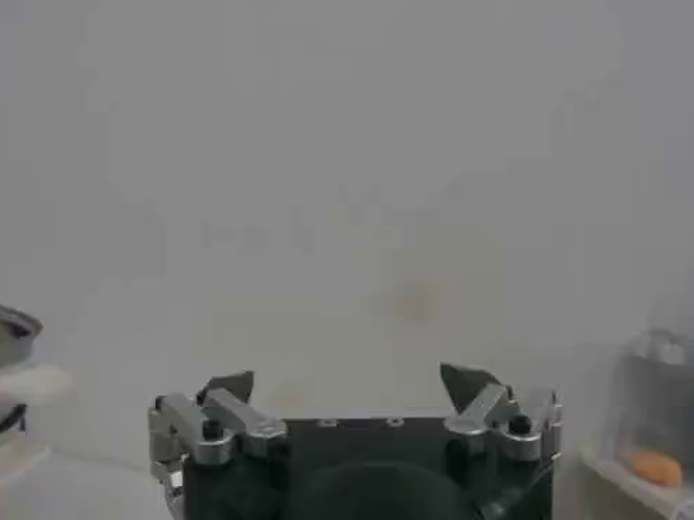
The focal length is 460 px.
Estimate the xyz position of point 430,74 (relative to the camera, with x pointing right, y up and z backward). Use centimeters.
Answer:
(12.4, 27.7, -69.6)

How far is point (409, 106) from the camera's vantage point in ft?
2.272

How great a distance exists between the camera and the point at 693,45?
0.746 meters

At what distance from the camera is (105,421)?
637 mm

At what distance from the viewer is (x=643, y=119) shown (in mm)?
734

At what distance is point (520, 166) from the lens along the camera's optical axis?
70.9cm

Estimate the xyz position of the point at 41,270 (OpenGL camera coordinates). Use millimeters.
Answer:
(-443, -15, -645)

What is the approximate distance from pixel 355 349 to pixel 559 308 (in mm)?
318

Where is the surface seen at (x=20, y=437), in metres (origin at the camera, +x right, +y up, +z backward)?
(-0.271, -0.147, -0.365)

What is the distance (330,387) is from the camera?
2.201 ft

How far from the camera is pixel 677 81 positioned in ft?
2.437

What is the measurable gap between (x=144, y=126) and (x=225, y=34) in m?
0.180

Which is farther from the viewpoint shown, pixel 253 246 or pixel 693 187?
pixel 693 187

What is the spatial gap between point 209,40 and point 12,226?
1.301ft

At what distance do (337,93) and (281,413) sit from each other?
47.4 cm

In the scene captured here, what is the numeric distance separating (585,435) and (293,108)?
0.665 meters

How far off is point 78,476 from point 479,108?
0.761 metres

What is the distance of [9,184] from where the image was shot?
648mm

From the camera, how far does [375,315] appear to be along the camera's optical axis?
2.233 feet
